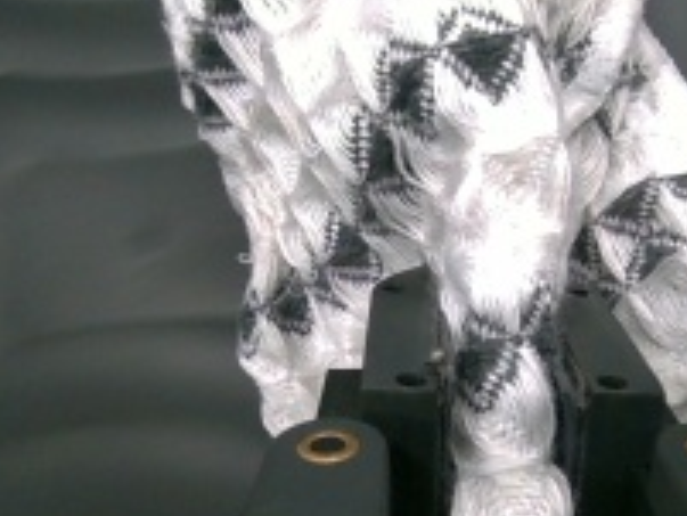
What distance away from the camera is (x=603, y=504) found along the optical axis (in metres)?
0.077

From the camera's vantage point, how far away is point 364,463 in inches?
2.74

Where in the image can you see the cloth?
[463, 117]

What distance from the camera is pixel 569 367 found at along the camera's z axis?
0.082 metres

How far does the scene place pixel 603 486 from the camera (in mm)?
77

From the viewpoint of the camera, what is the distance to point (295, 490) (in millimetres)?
66

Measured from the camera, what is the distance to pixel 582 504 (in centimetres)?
7.7
